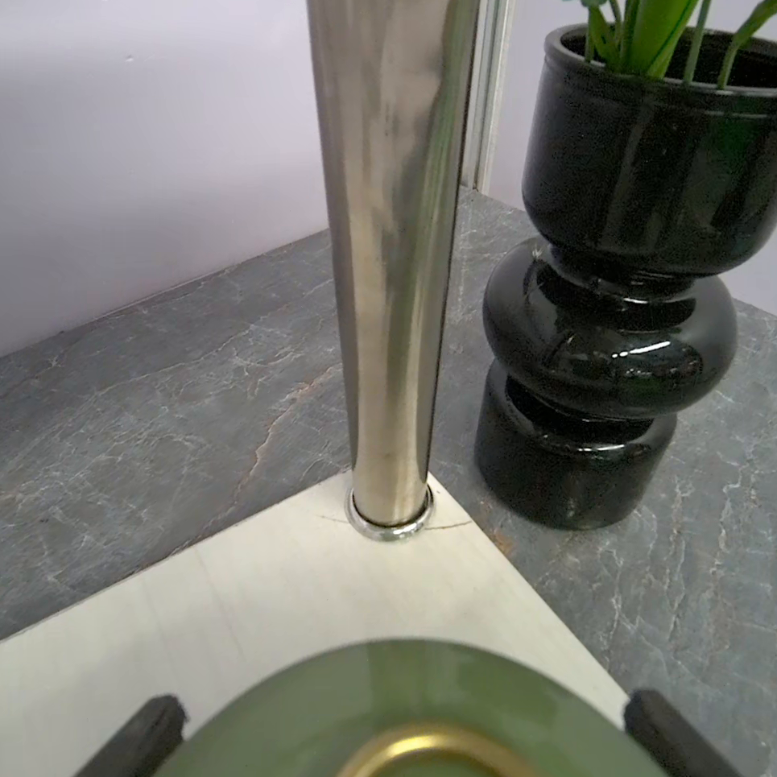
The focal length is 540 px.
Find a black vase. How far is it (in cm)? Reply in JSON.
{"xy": [665, 166], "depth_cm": 16.3}
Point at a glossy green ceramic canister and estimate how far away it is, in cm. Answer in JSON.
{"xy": [412, 762], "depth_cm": 6.1}
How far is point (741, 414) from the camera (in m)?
0.33
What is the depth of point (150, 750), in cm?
7.4
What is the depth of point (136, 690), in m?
0.14
